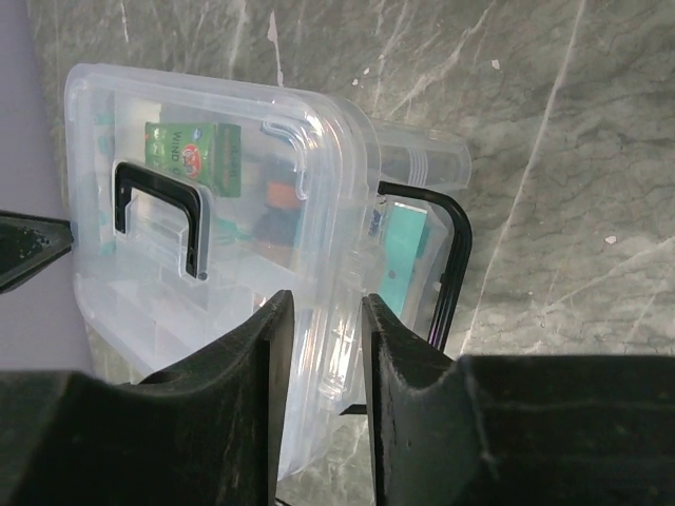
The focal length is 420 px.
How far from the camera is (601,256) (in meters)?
0.203

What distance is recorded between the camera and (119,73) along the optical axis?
21.9cm

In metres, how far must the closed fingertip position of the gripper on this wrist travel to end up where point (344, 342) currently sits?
0.019

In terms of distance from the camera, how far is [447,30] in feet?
0.764

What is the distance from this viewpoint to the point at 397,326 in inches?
4.19

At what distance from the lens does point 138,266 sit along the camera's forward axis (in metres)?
0.228

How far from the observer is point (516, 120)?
0.218m

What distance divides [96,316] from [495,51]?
0.948 ft

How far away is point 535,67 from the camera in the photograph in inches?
8.21

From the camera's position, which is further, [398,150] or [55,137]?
[55,137]

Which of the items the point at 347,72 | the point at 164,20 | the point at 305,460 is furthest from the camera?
the point at 164,20

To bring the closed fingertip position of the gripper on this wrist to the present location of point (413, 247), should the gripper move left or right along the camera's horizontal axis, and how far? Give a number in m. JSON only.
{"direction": "right", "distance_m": 0.040}

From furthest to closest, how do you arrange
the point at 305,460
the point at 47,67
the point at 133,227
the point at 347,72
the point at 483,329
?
the point at 47,67, the point at 347,72, the point at 483,329, the point at 133,227, the point at 305,460

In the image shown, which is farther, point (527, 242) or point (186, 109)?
point (527, 242)

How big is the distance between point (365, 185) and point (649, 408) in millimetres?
113

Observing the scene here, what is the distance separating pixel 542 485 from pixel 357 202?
0.115 metres

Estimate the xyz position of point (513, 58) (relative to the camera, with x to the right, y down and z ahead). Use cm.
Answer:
(8.7, -10.0, 21.4)

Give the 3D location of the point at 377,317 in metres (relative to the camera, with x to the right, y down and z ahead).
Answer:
(0.009, 0.018, 0.113)

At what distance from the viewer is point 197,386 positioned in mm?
66

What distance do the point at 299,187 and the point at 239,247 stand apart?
0.041 m

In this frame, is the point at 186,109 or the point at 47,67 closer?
the point at 186,109

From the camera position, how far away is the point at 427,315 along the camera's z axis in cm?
25.6

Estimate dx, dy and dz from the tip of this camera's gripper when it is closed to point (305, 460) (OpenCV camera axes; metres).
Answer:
(-0.013, 0.069, 0.020)

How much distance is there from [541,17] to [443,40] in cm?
5.2

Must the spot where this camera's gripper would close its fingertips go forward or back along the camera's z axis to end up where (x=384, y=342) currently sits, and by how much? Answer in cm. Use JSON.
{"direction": "back", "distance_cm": 5.4}

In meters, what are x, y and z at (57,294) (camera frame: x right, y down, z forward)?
(-0.451, 0.070, 0.643)

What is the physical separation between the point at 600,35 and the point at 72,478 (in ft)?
0.791
